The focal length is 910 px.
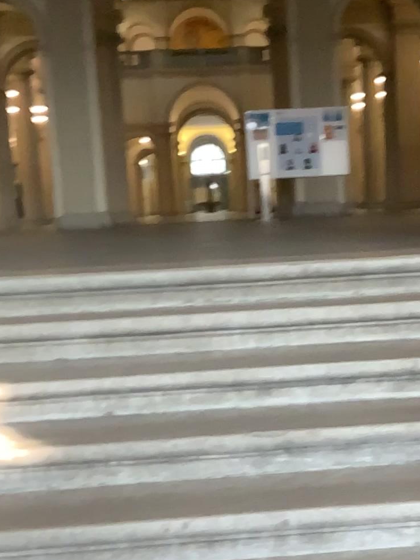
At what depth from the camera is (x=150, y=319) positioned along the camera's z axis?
3.47m

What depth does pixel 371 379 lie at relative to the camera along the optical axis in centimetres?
305

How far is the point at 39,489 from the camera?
270 cm

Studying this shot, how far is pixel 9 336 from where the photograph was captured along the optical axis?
334cm

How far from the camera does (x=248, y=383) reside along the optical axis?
3.07m

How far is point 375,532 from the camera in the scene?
8.07 feet

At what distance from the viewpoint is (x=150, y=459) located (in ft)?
9.05

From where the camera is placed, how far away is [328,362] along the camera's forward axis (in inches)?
124

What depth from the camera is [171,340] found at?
3.35 metres
